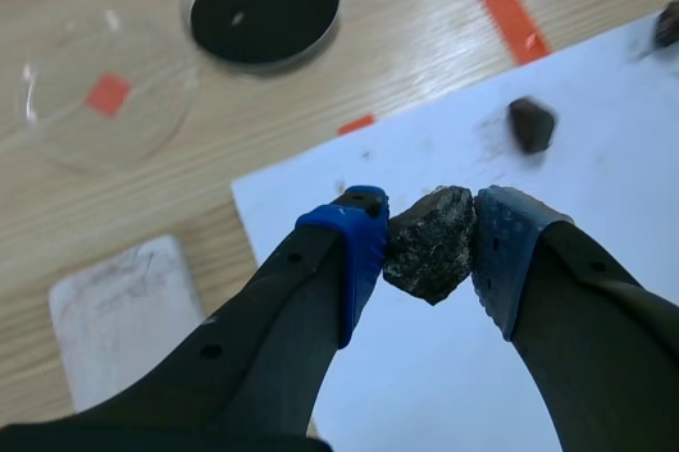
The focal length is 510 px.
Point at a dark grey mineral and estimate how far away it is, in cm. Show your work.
Position in the image: (429, 236)
Endpoints: (423, 299), (437, 190)
Size in the image = sqrt((437 - 423)^2 + (299 - 190)^2) = 110 px
Actual size: about 2.9 cm
Distance from the camera = focal length * actual size / size in the image = 510 * 2.9 / 110 = 13.4 cm
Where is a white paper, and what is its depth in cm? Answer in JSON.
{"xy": [660, 163], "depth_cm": 24.6}
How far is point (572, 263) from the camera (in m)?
0.09
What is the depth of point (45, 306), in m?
0.23
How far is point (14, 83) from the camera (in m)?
0.27
